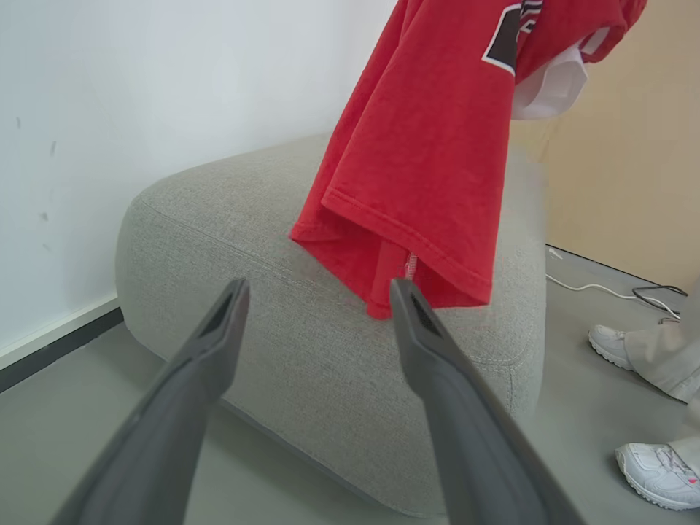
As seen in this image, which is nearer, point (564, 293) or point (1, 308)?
point (1, 308)

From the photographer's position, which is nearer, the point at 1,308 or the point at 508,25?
the point at 508,25

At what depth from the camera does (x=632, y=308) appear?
120.9 cm

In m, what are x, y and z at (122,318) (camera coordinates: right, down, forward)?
(-0.435, 0.107, 0.637)

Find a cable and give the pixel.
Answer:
(608, 288)

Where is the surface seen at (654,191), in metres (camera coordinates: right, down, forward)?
(1.050, -0.245, 1.285)

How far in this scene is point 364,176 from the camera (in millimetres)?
291

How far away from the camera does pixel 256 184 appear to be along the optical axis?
480 mm

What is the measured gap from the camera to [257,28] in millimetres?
703

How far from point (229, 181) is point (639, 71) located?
54.68 inches

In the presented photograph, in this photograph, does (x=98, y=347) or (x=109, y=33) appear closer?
(x=109, y=33)

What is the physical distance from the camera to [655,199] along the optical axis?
1.29m

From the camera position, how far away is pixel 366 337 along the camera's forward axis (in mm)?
356

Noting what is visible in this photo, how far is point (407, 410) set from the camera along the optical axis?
0.35 meters

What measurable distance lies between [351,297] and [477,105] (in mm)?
201

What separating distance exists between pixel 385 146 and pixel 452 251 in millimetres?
98

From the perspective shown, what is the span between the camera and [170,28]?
0.53m

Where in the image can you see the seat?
[257,291]

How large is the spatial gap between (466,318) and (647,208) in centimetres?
135.5
